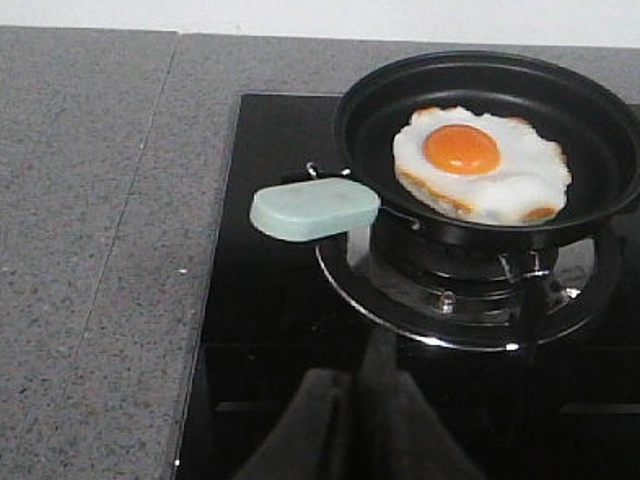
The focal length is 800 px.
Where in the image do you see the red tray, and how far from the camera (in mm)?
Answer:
I can't spot any red tray.
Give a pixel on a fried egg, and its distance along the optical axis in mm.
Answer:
column 479, row 166, 404 millimeters
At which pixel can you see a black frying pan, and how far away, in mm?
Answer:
column 609, row 135, 423 millimeters
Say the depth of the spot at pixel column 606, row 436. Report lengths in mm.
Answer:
367 millimeters.
